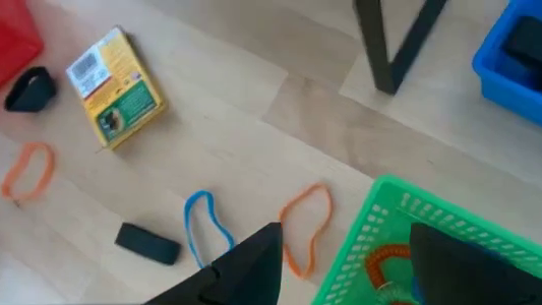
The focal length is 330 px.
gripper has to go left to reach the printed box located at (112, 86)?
yes

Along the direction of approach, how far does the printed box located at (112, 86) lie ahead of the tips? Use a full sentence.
Ignoring sideways offset, the printed box located at (112, 86) is ahead of the fingertips along the gripper's pointing direction by 22.3 centimetres.

